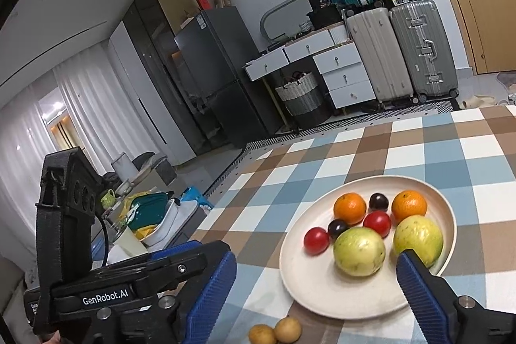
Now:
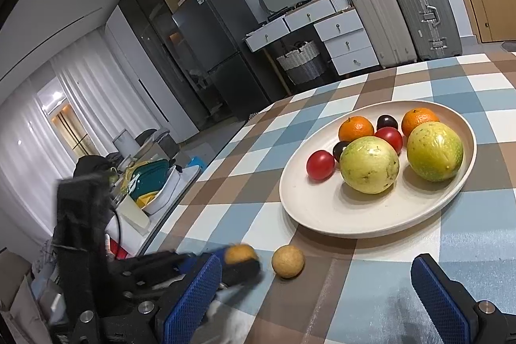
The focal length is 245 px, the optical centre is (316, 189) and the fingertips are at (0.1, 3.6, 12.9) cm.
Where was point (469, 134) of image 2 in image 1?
[451, 221]
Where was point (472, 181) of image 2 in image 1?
[450, 267]
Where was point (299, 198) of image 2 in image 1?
[296, 271]
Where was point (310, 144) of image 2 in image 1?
[307, 215]
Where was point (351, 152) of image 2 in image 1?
[343, 244]
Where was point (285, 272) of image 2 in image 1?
[285, 339]
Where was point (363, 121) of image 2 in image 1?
[357, 199]
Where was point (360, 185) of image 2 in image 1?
[350, 271]
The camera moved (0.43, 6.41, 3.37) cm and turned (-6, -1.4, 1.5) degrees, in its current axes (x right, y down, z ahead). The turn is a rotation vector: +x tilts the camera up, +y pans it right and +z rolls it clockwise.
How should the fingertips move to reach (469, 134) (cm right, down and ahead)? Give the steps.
In image 1: (451, 221)
Lens distortion: too large to triangulate
Depth by eye ≈ 20.9 cm
Right of the camera ≈ 15.6 cm
Down from the camera ≈ -5.6 cm
Offset = (right, down, depth) - fingertips = (15.6, -5.6, 20.9) - (0.1, 3.6, 12.9) = (15.5, -9.2, 8.0) cm
If I closed now, would that point be between the fingertips? no
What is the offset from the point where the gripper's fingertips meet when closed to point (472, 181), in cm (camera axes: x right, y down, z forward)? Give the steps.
In image 1: (450, 267)
Lens distortion: too large to triangulate
Depth by eye ≈ 20.1 cm
Right of the camera ≈ 15.1 cm
Down from the camera ≈ -0.7 cm
Offset = (right, down, depth) - fingertips = (15.1, -0.7, 20.1) - (0.1, 3.6, 12.9) = (15.0, -4.3, 7.2) cm
If I closed now, would that point be between the fingertips? no
